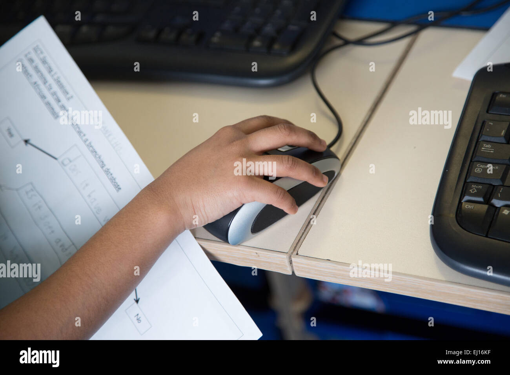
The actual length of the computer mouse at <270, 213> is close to eleven centimetres.
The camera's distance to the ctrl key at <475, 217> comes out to forty-nine centimetres.
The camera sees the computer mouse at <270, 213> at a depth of fifty-four centimetres.
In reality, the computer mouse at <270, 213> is five centimetres wide.
